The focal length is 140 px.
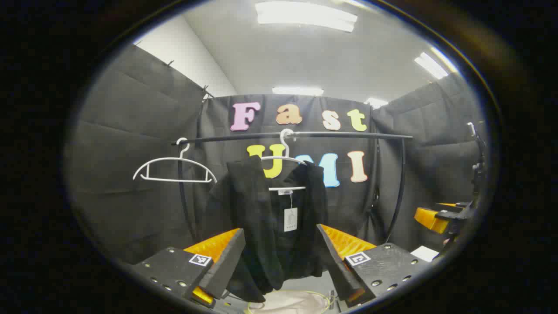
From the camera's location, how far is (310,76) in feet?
8.08

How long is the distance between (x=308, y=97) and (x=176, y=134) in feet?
4.49

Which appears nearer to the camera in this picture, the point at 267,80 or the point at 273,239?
the point at 273,239

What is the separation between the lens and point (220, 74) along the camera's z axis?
2190 millimetres

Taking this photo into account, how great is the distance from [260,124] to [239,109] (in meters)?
0.31

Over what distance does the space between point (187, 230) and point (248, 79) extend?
10.954 feet

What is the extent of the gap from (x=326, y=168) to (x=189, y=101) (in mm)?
1547

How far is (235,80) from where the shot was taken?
8.754 feet

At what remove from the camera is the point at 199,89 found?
4.157 ft

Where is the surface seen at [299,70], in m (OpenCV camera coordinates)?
(0.423, -2.073, 2.320)

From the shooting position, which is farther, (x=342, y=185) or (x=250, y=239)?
(x=342, y=185)

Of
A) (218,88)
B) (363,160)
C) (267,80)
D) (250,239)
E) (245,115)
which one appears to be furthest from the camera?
(267,80)

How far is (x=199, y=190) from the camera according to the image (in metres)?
1.06

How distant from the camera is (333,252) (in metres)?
0.08

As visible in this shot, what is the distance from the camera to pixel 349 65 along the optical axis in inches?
72.21

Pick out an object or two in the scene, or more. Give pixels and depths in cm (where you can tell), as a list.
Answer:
- black rail [348,135]: 43.7 cm
- laundry hamper [292,301]
- white hanger [286,157]
- black garment [261,218]: 28.6 cm

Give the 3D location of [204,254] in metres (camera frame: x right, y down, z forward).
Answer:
(-0.063, 0.091, 0.077)

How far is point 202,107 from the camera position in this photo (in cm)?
131.4
